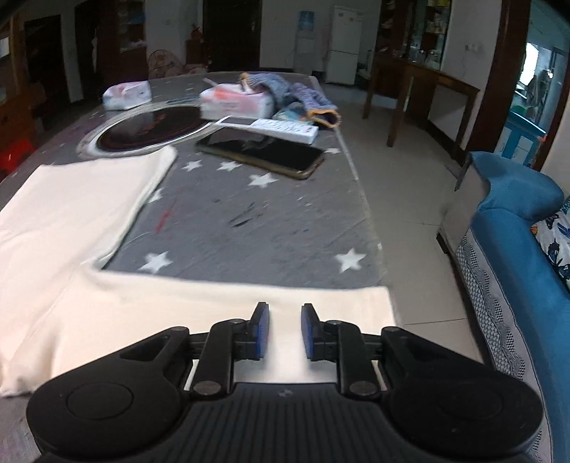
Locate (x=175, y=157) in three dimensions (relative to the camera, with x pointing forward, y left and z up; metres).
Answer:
(0.317, 0.146, 0.119)

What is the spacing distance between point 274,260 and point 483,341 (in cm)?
110.7

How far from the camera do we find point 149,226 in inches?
8.80

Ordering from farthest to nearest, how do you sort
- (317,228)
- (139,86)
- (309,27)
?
(309,27) > (139,86) > (317,228)

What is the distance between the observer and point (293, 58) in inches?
149.64

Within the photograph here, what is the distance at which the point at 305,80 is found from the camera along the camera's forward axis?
0.746m

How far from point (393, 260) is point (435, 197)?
77.4 centimetres

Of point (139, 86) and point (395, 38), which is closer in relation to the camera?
point (139, 86)

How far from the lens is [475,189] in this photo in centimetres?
88.4

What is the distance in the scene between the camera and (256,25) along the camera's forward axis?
3.299 meters

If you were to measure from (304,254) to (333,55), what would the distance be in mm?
4474

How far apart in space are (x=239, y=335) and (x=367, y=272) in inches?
5.40

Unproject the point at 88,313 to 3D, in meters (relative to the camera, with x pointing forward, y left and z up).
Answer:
(0.146, 0.140, -0.048)

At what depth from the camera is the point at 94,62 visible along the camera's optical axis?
2.273 meters

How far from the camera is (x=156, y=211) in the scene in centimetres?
24.0

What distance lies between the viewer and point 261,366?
13.4 centimetres

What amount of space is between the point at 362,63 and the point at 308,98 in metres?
4.549

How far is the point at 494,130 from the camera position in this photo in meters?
1.627

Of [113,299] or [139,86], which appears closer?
[113,299]

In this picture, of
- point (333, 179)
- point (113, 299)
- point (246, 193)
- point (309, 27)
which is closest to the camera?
point (113, 299)

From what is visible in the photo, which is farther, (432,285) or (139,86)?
(432,285)

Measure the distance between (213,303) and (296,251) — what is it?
0.085 metres

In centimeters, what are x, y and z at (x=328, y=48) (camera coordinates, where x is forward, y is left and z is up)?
(334.9, -71.1, 319.9)
